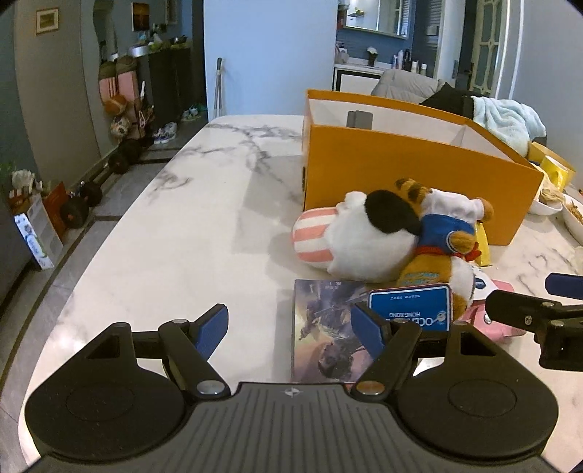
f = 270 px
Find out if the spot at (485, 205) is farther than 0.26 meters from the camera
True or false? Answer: False
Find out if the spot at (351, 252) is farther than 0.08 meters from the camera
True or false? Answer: True
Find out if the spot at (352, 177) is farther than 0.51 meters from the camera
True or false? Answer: False
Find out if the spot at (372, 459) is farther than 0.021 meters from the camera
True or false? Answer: True
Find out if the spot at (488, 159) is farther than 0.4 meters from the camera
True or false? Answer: False
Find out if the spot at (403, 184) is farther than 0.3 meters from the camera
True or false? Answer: False
